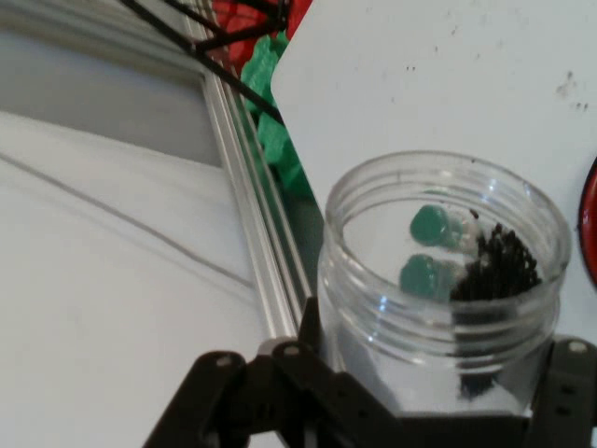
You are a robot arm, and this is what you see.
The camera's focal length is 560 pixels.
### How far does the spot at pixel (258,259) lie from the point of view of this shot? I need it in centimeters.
roughly 82.9 cm

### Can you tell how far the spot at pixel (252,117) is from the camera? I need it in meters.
roughly 1.049 m

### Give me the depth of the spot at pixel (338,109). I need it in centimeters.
roughly 70.7 cm

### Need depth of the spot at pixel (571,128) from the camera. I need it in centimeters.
roughly 44.2 cm

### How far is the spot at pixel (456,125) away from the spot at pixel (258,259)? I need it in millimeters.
roughly 385 mm

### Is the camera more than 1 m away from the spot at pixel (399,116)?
no

